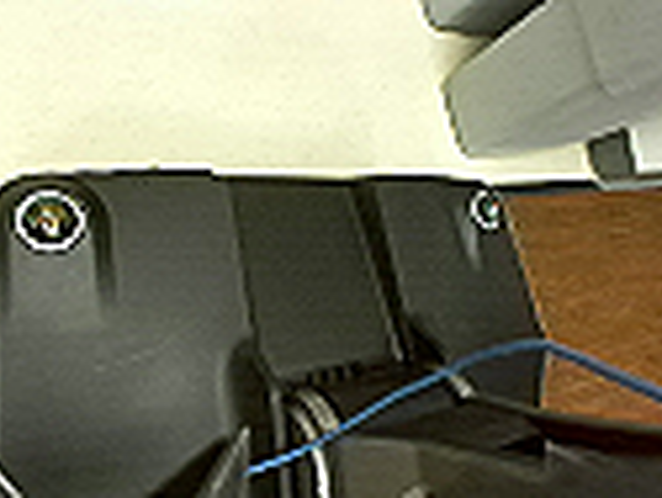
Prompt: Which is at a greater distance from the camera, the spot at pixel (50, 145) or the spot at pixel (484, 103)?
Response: Looks like the spot at pixel (484, 103).

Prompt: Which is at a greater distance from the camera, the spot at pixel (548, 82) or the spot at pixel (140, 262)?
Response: Looks like the spot at pixel (548, 82).

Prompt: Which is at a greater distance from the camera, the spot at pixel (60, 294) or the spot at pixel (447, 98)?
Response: Looks like the spot at pixel (447, 98).

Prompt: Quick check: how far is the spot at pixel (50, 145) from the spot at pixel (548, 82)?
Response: Roughly 0.85 metres in a straight line.

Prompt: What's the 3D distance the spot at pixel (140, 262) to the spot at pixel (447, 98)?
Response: approx 0.86 metres

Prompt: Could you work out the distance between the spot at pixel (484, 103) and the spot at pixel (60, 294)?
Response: 0.88 metres

